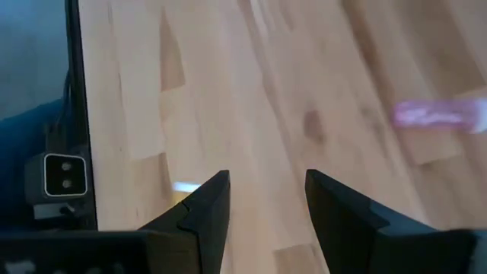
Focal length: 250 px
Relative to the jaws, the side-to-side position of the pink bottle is 7in right.
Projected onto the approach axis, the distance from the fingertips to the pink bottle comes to 4in.
